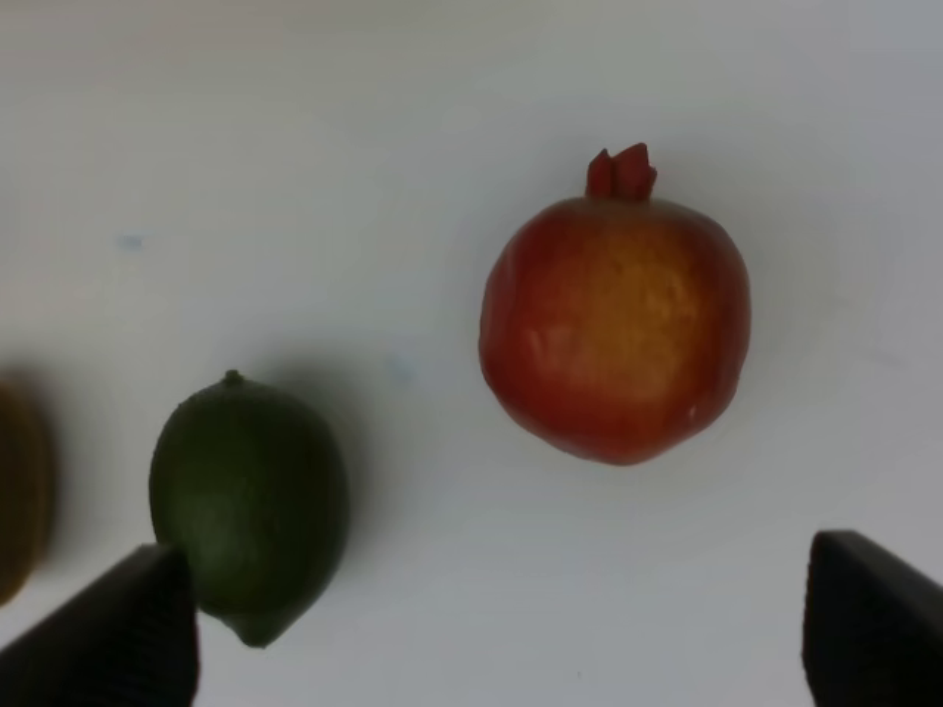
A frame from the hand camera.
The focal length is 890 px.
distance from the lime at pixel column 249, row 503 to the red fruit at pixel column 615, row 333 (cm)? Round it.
Somewhere around 12 cm.
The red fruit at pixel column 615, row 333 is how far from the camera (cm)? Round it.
Approximately 23 cm.
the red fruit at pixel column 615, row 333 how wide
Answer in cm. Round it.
The red fruit at pixel column 615, row 333: about 8 cm.
